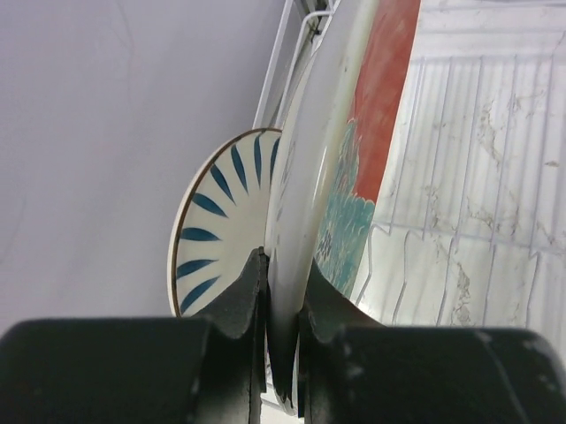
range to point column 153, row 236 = 38.0 cm
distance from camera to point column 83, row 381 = 3.1 cm
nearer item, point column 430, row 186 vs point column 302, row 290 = point column 302, row 290
